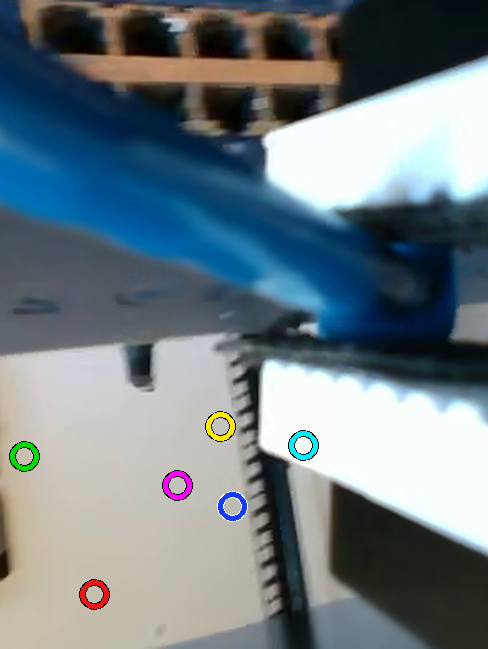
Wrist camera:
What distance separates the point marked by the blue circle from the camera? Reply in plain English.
It's 2.68 metres away.
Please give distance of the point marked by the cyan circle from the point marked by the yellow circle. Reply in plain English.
Best guess: 2.59 metres.
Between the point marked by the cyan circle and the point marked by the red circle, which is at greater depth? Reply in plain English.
The point marked by the red circle is farther.
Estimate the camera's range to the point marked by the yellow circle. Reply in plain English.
Maybe 2.67 metres.
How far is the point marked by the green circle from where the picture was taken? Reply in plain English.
That's 2.44 metres.
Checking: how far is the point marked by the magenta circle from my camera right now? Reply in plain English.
Maybe 2.61 metres.
